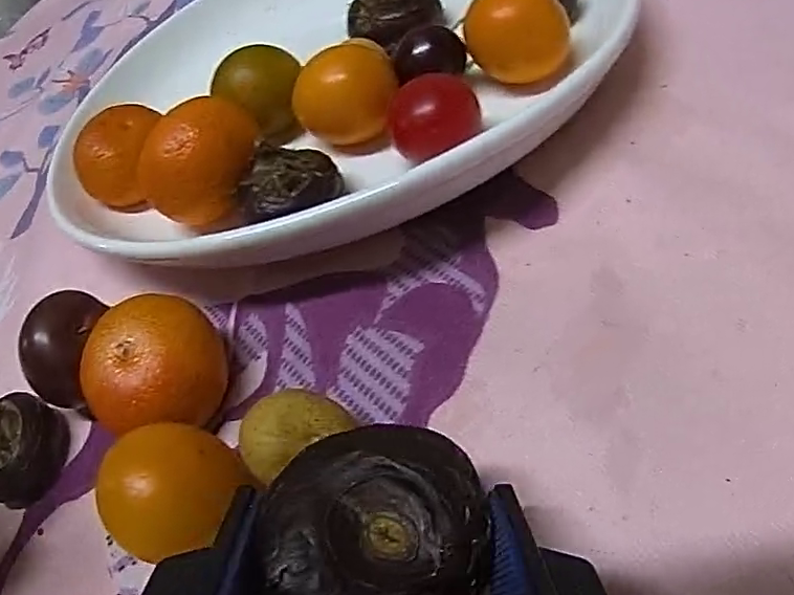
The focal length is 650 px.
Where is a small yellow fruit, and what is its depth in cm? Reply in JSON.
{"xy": [294, 418], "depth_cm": 14.7}
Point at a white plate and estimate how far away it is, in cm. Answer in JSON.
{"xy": [288, 1], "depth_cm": 32.1}
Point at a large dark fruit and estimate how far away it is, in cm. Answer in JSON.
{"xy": [375, 554], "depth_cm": 10.3}
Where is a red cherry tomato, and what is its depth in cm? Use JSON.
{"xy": [434, 110], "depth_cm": 17.9}
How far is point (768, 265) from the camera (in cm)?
14.3
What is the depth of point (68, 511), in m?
0.18
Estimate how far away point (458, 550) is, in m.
0.10
